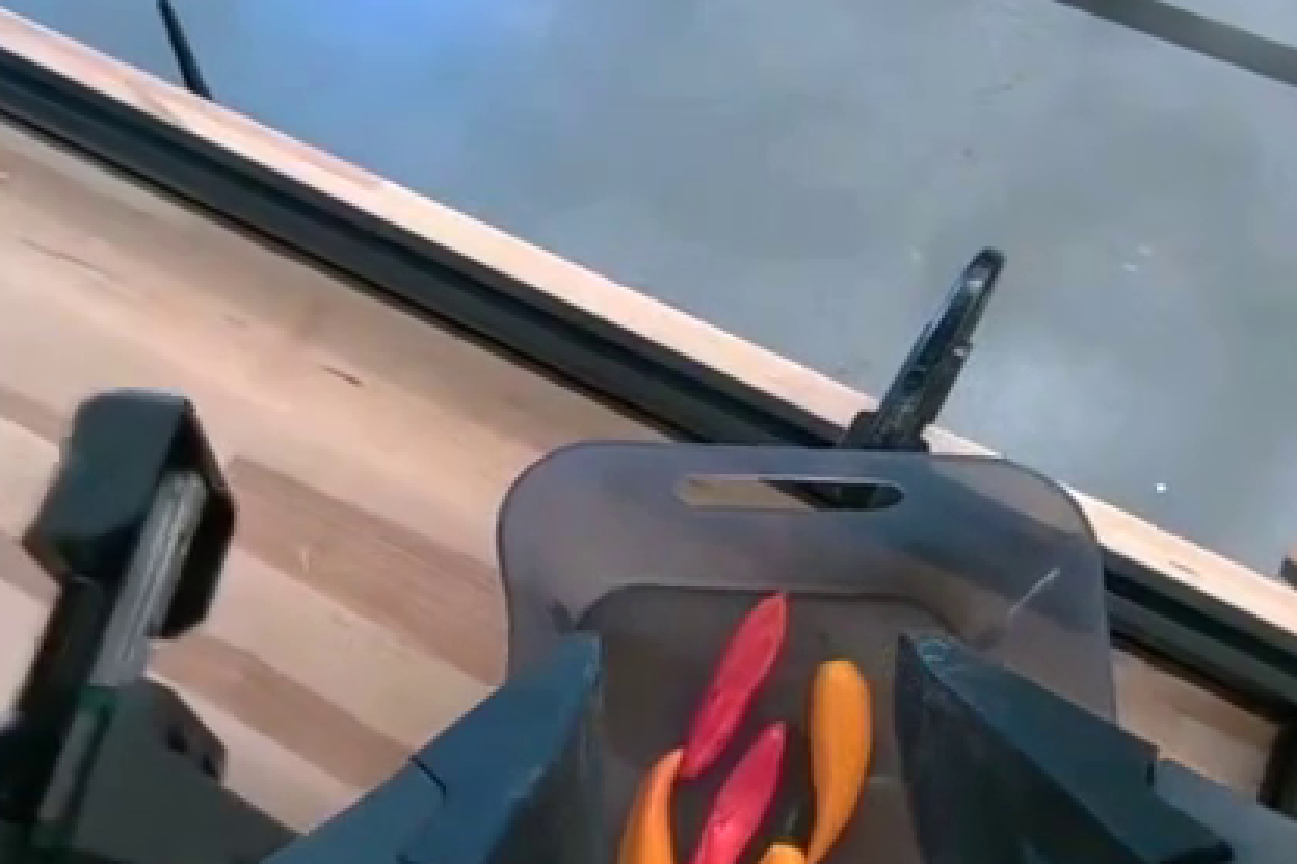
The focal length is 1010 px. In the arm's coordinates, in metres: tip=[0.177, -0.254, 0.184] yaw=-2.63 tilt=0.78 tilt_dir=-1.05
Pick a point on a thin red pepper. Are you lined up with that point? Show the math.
Thin red pepper: at (752, 653)
Where the gripper would land if it went straight down: (727, 841)
Gap right in the picture: about 0.007 m
Gap up in the picture: about 0.052 m
Picture right, in the arm's axes = (cos(yaw), sin(yaw)) = (cos(-2.63), sin(-2.63)) = (-0.872, -0.490)
Picture up, in the arm's axes = (-sin(yaw), cos(yaw)) = (0.490, -0.872)
Move = gap right * picture right + gap up * picture up = 0.007 * (-0.872, -0.490) + 0.052 * (0.490, -0.872) = (0.019, -0.049) m
New position = tip + move = (0.177, -0.254) + (0.019, -0.049) = (0.196, -0.303) m
Length of the move = sqrt(0.019^2 + (-0.049)^2) = 0.053 m
Lined up (within 0.02 m)? 0.053 >= 0.02, so no
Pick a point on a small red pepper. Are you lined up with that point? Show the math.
Small red pepper: at (743, 796)
Where the gripper would land if it went straight down: (727, 841)
Gap right in the picture: about 0.004 m
Gap up in the picture: about 0.011 m
Picture right, in the arm's axes = (cos(yaw), sin(yaw)) = (cos(-2.63), sin(-2.63)) = (-0.872, -0.490)
Picture up, in the arm's axes = (-sin(yaw), cos(yaw)) = (0.490, -0.872)
Move = gap right * picture right + gap up * picture up = 0.004 * (-0.872, -0.490) + 0.011 * (0.490, -0.872) = (0.002, -0.012) m
New position = tip + move = (0.177, -0.254) + (0.002, -0.012) = (0.179, -0.266) m
Length of the move = sqrt(0.002^2 + (-0.012)^2) = 0.012 m
Lined up (within 0.02 m)? 0.012 < 0.02, so yes
